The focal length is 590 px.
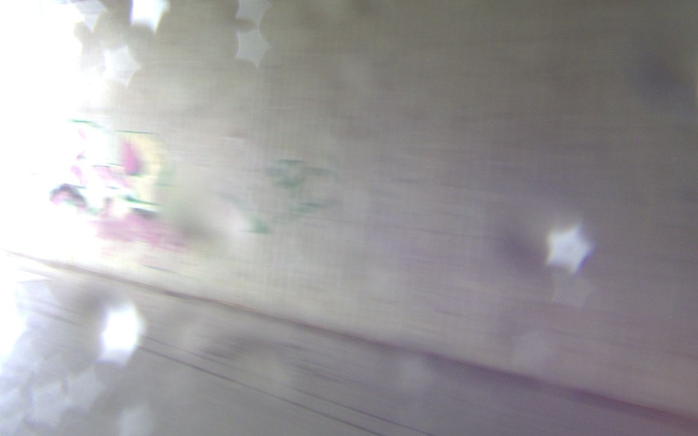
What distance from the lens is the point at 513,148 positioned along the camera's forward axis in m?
5.74

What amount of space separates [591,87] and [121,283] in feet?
19.1

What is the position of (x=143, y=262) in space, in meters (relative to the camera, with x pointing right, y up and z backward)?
(-2.74, -0.56, -7.66)

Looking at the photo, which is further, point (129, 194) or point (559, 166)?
point (129, 194)

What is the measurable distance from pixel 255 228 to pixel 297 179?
2.55 feet

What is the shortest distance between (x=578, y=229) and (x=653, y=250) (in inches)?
23.2

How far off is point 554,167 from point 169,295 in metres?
4.57

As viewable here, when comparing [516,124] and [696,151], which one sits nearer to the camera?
[696,151]

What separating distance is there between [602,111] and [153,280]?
549cm

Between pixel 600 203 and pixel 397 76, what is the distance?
2278 millimetres

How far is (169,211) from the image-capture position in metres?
7.54

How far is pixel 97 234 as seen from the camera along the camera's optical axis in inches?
318

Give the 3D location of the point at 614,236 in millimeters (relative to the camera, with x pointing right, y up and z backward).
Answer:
(2269, -155, -5395)

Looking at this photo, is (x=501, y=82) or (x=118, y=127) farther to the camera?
(x=118, y=127)

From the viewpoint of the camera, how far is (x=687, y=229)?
5.17 meters

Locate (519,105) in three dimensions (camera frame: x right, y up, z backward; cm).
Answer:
(157, 101, -572)

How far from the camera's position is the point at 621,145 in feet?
17.6

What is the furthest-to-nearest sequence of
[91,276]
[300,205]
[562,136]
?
1. [91,276]
2. [300,205]
3. [562,136]

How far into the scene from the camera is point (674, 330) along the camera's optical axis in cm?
517

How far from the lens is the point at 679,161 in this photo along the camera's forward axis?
17.1 ft

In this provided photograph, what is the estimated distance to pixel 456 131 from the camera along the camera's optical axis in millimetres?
5976

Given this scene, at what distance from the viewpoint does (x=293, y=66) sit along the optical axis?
6.79 metres

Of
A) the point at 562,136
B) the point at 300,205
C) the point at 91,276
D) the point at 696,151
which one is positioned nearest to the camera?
the point at 696,151
